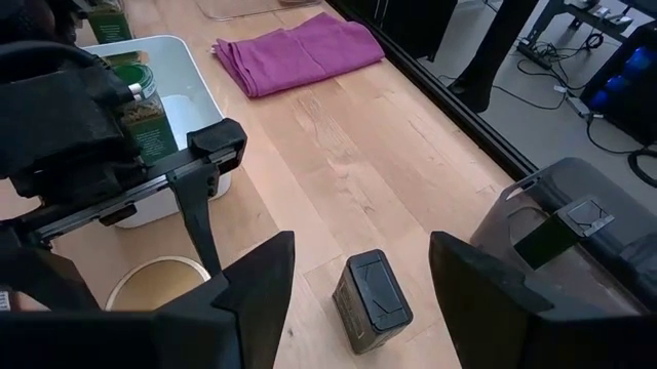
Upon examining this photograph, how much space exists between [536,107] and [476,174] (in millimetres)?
1943

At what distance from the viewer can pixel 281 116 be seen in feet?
1.46

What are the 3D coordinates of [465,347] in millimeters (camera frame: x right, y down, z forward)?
(34, 41, 83)

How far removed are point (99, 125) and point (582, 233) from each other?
0.35 metres

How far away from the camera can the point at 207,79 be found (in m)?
0.47

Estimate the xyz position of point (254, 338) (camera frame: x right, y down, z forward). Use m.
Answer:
(-0.016, 0.031, 0.068)

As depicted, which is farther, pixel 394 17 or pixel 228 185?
pixel 394 17

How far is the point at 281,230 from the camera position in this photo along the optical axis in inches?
13.61

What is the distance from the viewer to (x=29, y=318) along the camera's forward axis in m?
0.04

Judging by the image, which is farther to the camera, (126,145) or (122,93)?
(126,145)

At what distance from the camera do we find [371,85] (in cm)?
50.8

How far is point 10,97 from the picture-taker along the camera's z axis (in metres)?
0.13

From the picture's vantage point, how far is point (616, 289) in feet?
1.01

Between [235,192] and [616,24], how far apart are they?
3057mm

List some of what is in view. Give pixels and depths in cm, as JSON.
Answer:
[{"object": "dark tin", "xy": [374, 301], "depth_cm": 23.2}]

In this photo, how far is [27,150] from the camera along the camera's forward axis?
0.14 meters

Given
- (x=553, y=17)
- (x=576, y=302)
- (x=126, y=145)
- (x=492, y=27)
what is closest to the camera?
(x=576, y=302)

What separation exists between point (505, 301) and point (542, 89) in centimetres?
252.1
